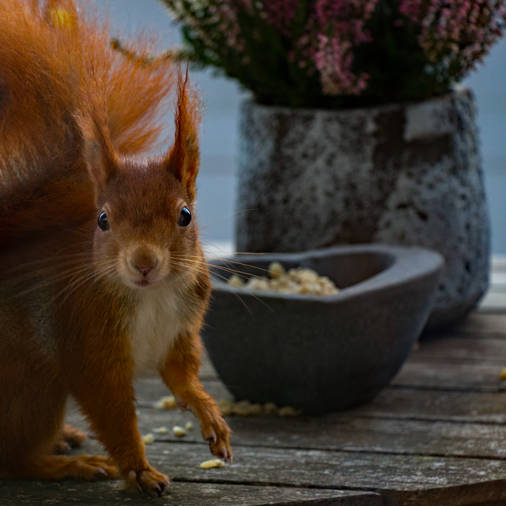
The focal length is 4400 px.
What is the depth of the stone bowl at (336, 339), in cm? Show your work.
Edge pixels: (202, 328), (422, 328)
True size ≈ 7.7 cm
Apparent size = 422 - 202 = 220 px
Depth = focal length × true size / apparent size = 4400 × 7.7 / 220 = 154.0 cm
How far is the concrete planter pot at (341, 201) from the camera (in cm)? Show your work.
Edge pixels: (235, 223), (490, 223)
True size ≈ 9.7 cm
Apparent size = 490 - 235 = 255 px
Depth = focal length × true size / apparent size = 4400 × 9.7 / 255 = 167.4 cm
